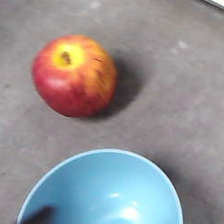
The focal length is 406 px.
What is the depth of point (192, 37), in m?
0.426
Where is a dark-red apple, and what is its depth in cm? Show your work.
Pixel: (73, 76)
Edge pixels: (45, 46), (106, 107)
Apparent span = √((106 - 45)² + (107 - 46)²) = 86 px
Actual span ≈ 7.8 cm
Depth = focal length × actual span / apparent span = 406 × 7.8 / 86 = 36.8 cm
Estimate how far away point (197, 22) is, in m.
0.435
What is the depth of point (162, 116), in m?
0.384
